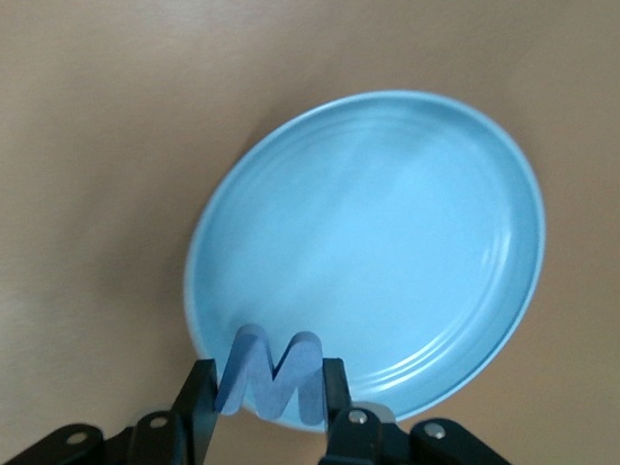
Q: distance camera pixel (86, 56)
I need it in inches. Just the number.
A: 7.3
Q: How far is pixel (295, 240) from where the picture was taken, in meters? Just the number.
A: 0.236
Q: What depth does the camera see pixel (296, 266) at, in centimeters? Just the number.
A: 24.2
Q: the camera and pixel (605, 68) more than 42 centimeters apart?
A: no
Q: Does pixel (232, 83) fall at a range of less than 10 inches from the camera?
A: yes
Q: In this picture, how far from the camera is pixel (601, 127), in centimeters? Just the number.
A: 26.0
